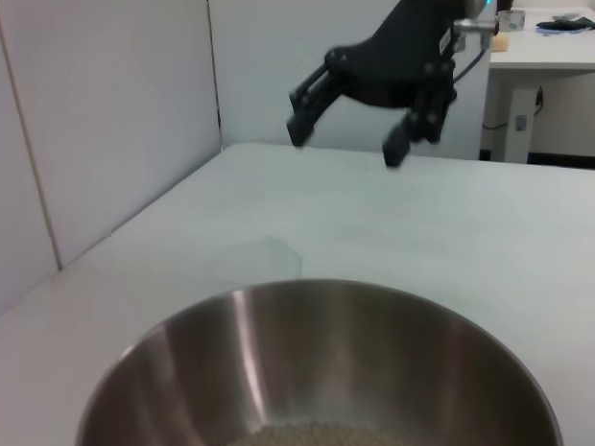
### So how far away from us is the bowl at (x=324, y=356) in this picture?
(A) 21.8 cm (B) 12.7 cm (C) 65.2 cm (D) 37.7 cm
(D)

### How far from the camera would you say pixel (x=203, y=133) is?
(A) 48.2 cm (B) 144.2 cm (C) 83.4 cm
(C)

### How far is pixel (x=44, y=410) from me, looking through this camera?
(A) 40.6 cm (B) 81.0 cm
(A)

### please estimate depth for pixel (x=132, y=336)
(A) 14.9 cm (B) 26.6 cm (C) 47.5 cm
(C)

### I wonder if pixel (x=564, y=140) is further away from the camera than pixel (x=195, y=16).
(A) No (B) Yes
(B)

### Along the viewing direction, how far away is pixel (x=349, y=174)?
(A) 40.7 cm (B) 144.3 cm (C) 76.6 cm
(C)

